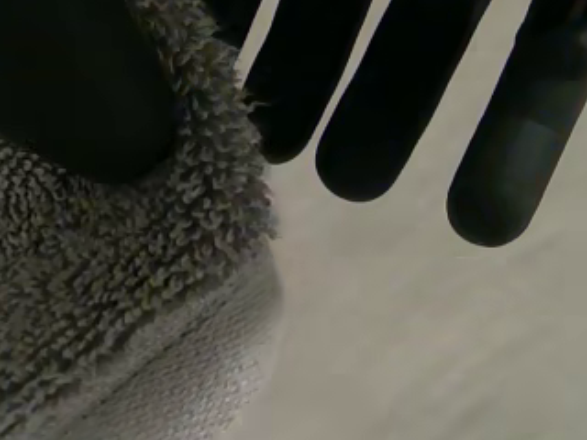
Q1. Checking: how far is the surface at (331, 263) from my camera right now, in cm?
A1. 57.8 cm

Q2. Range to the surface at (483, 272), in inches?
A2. 22.3 in

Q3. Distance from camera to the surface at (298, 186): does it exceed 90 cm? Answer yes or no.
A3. no

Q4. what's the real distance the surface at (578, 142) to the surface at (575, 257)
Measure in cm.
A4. 8.8 cm

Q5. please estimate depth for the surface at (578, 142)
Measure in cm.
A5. 55.0 cm

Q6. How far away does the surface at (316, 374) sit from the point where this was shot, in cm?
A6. 59.0 cm

